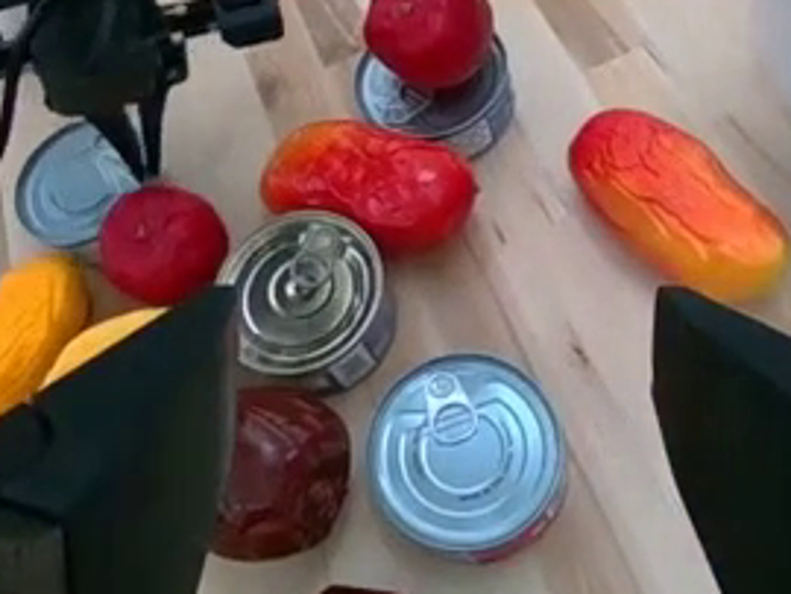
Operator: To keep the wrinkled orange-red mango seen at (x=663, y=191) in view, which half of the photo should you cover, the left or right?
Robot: Left.
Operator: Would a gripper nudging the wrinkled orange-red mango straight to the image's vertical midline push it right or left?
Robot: Left.
